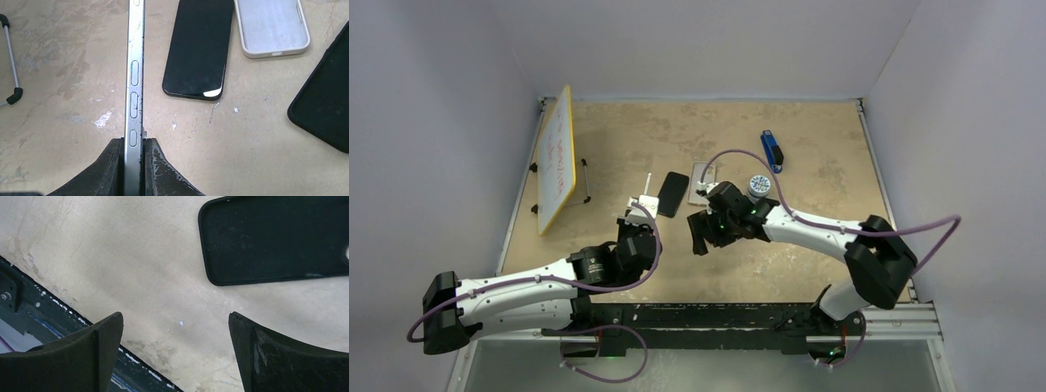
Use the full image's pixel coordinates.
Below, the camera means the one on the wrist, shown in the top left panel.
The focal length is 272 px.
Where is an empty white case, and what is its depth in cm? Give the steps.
Location: (269, 6)
Edge pixels: (237, 12), (300, 1)
Size in pixels = sqrt((300 - 237)^2 + (12 - 1)^2) = 64 px
Physical size: about 7.7 cm
Depth = focal length * physical size / size in pixels = 272 * 7.7 / 64 = 32.7 cm
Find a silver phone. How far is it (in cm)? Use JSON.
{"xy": [135, 57], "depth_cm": 12.1}
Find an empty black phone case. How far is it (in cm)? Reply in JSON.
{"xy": [348, 83], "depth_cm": 28.8}
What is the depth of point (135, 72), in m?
0.120
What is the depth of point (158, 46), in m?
0.353
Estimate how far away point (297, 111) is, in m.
0.287
